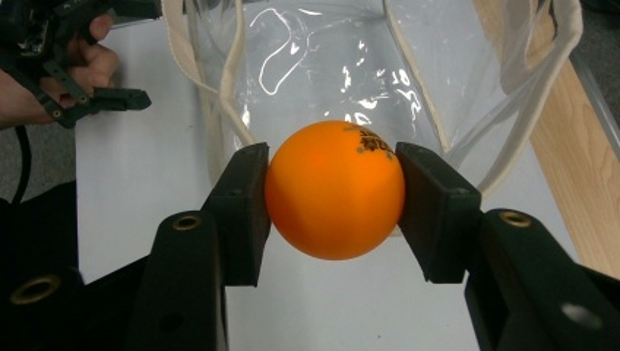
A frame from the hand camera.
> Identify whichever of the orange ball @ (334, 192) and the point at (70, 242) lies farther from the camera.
point at (70, 242)
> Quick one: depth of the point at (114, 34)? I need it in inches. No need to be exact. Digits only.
16
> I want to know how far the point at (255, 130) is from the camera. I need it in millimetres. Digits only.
356
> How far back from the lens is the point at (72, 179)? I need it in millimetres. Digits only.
1105
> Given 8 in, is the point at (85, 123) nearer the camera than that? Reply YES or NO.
NO.
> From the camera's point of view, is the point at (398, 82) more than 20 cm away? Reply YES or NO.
YES.
